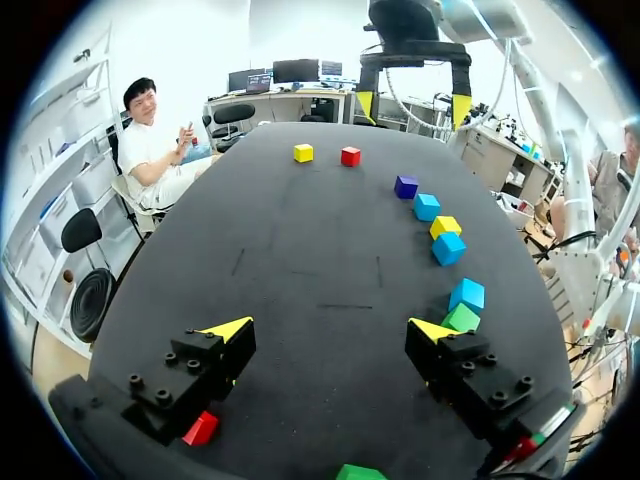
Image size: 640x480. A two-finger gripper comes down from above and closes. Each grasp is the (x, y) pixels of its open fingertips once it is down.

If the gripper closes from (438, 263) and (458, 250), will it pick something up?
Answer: Yes

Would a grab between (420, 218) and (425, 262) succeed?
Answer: No

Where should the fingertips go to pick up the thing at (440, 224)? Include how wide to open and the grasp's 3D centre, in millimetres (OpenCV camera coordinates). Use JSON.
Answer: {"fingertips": [[417, 239], [468, 249]], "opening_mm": 83, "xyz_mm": [157, 0, 258]}

